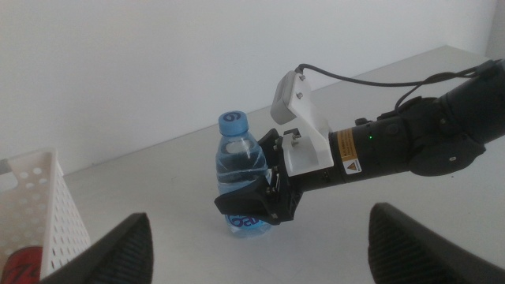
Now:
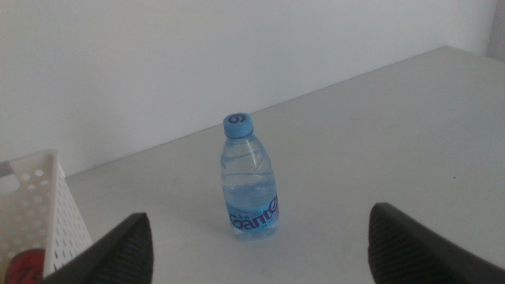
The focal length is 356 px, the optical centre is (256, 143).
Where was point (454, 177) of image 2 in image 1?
[451, 176]
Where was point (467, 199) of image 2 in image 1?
[464, 197]
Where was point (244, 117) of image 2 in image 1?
[239, 115]
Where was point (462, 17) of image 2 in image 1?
[461, 16]
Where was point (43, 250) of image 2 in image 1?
[40, 247]
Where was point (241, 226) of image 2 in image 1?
[240, 223]
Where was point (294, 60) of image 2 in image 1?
[293, 59]
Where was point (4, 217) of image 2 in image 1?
[2, 214]
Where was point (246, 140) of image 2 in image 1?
[241, 138]
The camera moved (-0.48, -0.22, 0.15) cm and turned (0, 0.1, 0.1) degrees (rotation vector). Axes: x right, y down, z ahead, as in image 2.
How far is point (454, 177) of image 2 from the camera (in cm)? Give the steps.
In image 1: (451, 176)
Lens distortion: small
Without the rotation = (451, 176) rotated by (0, -0.1, -0.1) degrees = (450, 176)
Parallax in x = 450 - 454 = -4 px, too small to triangulate
Depth: about 49.3 cm
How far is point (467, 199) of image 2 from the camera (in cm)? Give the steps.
In image 1: (464, 197)
Lens distortion: small
Without the rotation = (464, 197) rotated by (0, -0.1, -0.1) degrees = (463, 197)
Parallax in x = 463 - 467 = -4 px, too small to triangulate
Depth: about 45.7 cm
